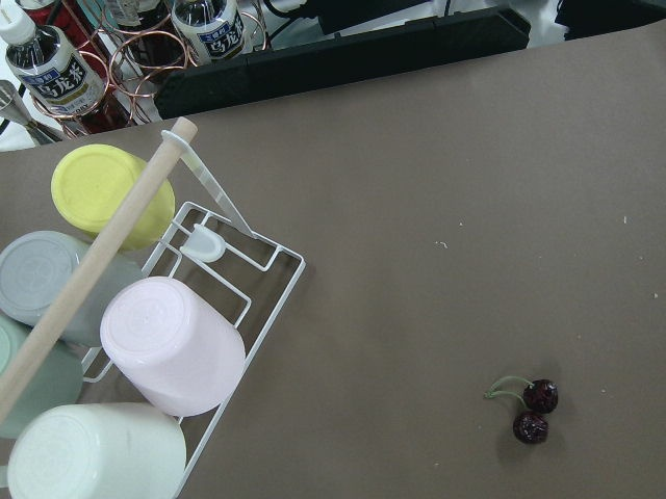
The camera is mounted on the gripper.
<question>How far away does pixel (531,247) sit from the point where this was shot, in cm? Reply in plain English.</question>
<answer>43.0 centimeters from the camera.</answer>
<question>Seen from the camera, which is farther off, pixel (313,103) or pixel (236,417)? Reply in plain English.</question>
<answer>It's pixel (313,103).</answer>
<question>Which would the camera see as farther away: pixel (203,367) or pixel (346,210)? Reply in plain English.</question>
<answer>It would be pixel (346,210).</answer>
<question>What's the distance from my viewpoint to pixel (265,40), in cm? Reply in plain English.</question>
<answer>It's about 52.3 centimeters away.</answer>
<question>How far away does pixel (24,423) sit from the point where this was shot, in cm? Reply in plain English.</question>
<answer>30.6 centimeters from the camera.</answer>
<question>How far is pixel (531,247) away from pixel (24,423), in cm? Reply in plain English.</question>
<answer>The distance is about 40.8 centimeters.</answer>
